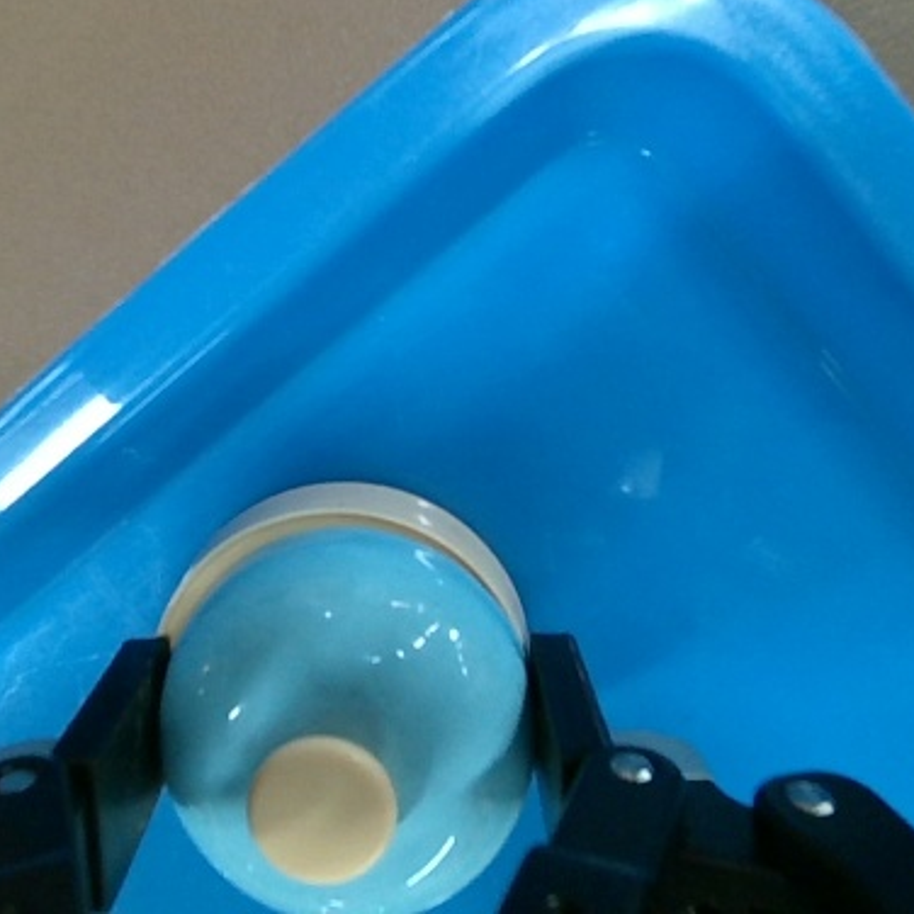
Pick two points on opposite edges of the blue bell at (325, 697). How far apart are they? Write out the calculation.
Actual span ≈ 5.3 cm
Edges: (164, 697), (526, 697)
Span in pixels = 526 - 164 = 362 px
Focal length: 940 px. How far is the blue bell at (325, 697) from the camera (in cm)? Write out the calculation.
Distance = focal length · actual span / span in pixels = 940 · 5.3 / 362 = 13.8 cm
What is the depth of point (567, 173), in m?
0.154
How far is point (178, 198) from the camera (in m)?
0.163
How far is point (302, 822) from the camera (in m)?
0.122
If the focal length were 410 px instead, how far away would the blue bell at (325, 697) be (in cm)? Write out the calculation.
Distance = focal length · actual span / span in pixels = 410 · 5.3 / 362 = 6.0 cm
